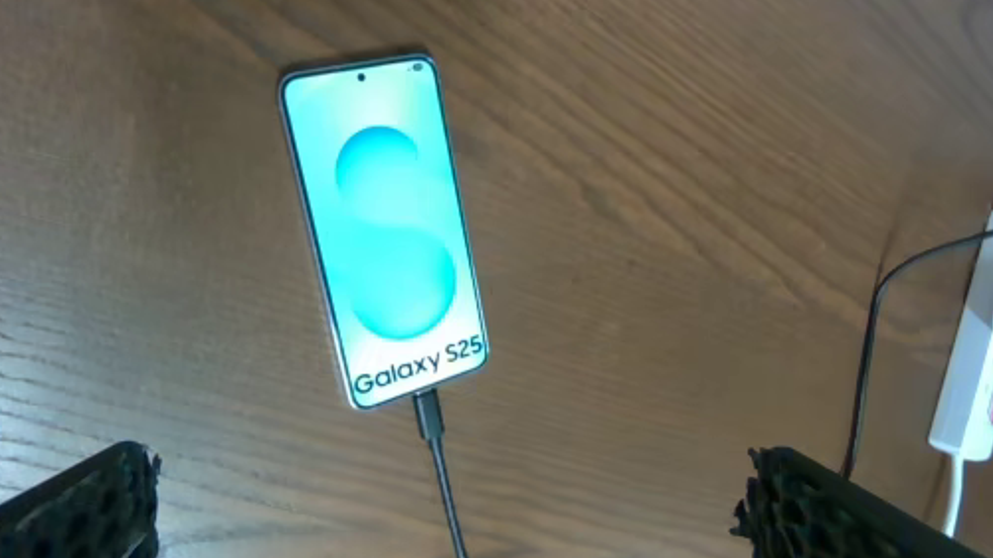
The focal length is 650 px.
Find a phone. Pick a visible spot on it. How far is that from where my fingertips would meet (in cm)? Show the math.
Where the fingertips would meet: at (444, 483), depth ~ 9.5 cm
Phone: at (362, 107), depth ~ 27.0 cm
Forward = object depth - fingertip depth = 27.0 - 9.5 = 17.5 cm
Right of the fingertips ~ -3.6 cm
Down from the fingertips ~ -9.6 cm
Total distance = sqrt(forward**2 + right**2 + down**2) = sqrt(17.5**2 + (-3.6)**2 + (-9.6)**2) = 20.3 cm
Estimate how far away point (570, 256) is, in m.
0.338
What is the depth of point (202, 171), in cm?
25.0
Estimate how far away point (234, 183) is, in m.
0.257
